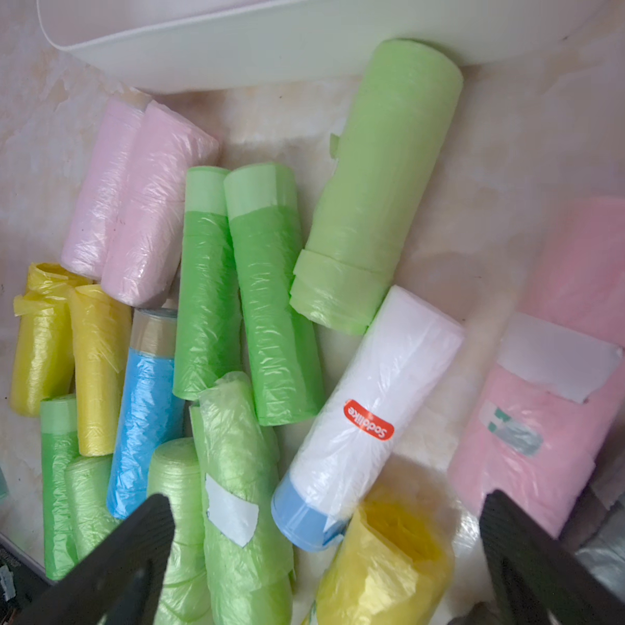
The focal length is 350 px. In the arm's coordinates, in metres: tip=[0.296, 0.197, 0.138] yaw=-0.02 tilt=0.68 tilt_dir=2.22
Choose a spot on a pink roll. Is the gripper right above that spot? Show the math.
Pink roll: at (173, 146)
Where the gripper would land: (406, 429)
Offset right in the picture ≈ -0.152 m
Offset up in the picture ≈ 0.164 m
Picture right, in the arm's axes = (cos(yaw), sin(yaw)) = (cos(-0.02), sin(-0.02)) = (1.000, -0.020)
Picture up, in the arm's axes = (-sin(yaw), cos(yaw)) = (0.020, 1.000)
Move = offset right * picture right + offset up * picture up = -0.152 * (1.000, -0.020) + 0.164 * (0.020, 1.000) = (-0.149, 0.167) m
Target = tip + move = (0.296, 0.197) + (-0.149, 0.167) = (0.147, 0.364) m
Distance to move = sqrt((-0.149)^2 + 0.167^2) = 0.224 m
Lined up (within 0.02 m)? 0.224 >= 0.02, so no
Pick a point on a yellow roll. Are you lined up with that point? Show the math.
Yellow roll: at (100, 317)
Where the gripper would land: (406, 429)
Offset right in the picture ≈ -0.235 m
Offset up in the picture ≈ 0.055 m
Picture right, in the arm's axes = (cos(yaw), sin(yaw)) = (cos(-0.02), sin(-0.02)) = (1.000, -0.020)
Picture up, in the arm's axes = (-sin(yaw), cos(yaw)) = (0.020, 1.000)
Move = offset right * picture right + offset up * picture up = -0.235 * (1.000, -0.020) + 0.055 * (0.020, 1.000) = (-0.234, 0.060) m
Target = tip + move = (0.296, 0.197) + (-0.234, 0.060) = (0.062, 0.257) m
Distance to move = sqrt((-0.234)^2 + 0.060^2) = 0.242 m
Lined up (within 0.02 m)? 0.242 >= 0.02, so no
